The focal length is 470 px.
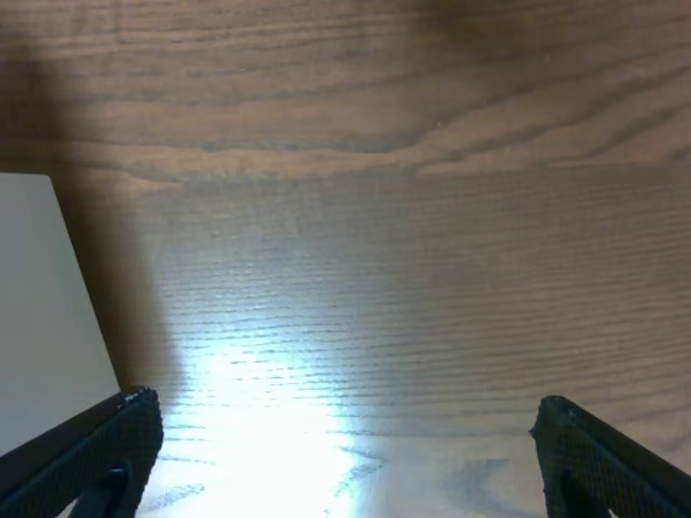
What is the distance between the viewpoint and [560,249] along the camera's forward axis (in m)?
0.275

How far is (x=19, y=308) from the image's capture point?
8.76 inches

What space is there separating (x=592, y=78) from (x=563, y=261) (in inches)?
4.11

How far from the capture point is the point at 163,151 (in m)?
0.272

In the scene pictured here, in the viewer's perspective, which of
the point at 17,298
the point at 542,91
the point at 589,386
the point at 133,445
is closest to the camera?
the point at 133,445

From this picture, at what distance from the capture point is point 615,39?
0.844 ft

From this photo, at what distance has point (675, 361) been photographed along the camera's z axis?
282 mm

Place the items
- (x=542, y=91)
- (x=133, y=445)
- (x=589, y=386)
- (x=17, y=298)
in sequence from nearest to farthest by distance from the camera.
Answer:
(x=133, y=445), (x=17, y=298), (x=542, y=91), (x=589, y=386)

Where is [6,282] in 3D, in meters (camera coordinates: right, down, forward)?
(-0.160, 0.011, 0.218)

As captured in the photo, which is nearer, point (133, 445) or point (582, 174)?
point (133, 445)

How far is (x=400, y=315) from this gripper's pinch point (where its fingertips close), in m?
0.191

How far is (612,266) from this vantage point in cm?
27.5

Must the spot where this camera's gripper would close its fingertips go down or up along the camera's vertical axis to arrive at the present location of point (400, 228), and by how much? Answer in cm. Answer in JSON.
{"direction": "up", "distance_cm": 5.3}

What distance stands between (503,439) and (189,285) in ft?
0.711

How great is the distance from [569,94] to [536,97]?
0.061 ft

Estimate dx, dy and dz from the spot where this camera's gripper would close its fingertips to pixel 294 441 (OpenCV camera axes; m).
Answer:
(-0.032, 0.081, 0.201)

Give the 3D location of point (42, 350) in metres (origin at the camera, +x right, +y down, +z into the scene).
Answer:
(-0.151, 0.046, 0.231)

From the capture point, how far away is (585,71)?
10.23 inches

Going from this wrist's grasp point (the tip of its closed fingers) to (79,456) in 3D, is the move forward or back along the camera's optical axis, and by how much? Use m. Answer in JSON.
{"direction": "back", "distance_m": 0.025}

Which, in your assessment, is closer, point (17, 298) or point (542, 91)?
point (17, 298)

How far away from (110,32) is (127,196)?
9.3 centimetres

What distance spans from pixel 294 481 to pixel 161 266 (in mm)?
160

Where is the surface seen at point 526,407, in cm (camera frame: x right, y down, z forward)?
(11.2, 9.2, 28.9)

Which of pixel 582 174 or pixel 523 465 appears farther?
pixel 523 465

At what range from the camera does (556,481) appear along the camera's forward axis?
85 millimetres

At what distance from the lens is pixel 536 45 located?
0.849 ft

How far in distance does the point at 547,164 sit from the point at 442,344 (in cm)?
12.2
